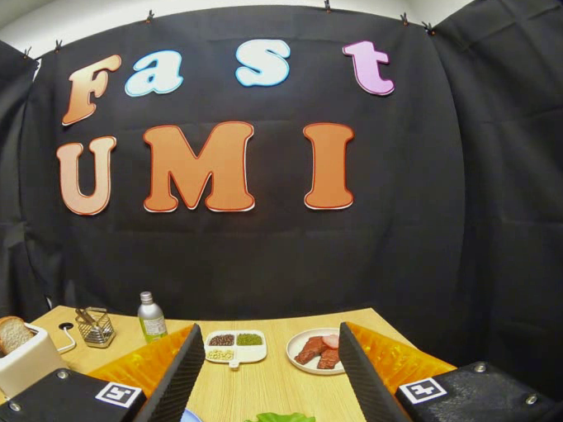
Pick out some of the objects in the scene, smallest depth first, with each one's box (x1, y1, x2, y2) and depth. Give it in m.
clear plastic bottle: [138, 292, 168, 343]; 0.556 m
metal wire basket: [75, 307, 115, 349]; 0.556 m
white divided tray: [204, 330, 267, 369]; 0.583 m
blue letter: [235, 40, 291, 87]; 0.798 m
blue letter: [125, 50, 183, 97]; 0.800 m
orange letter: [62, 55, 121, 126]; 0.803 m
orange letter: [144, 121, 255, 212]; 0.824 m
orange letter: [56, 136, 116, 216]; 0.841 m
orange letter: [303, 123, 354, 210]; 0.847 m

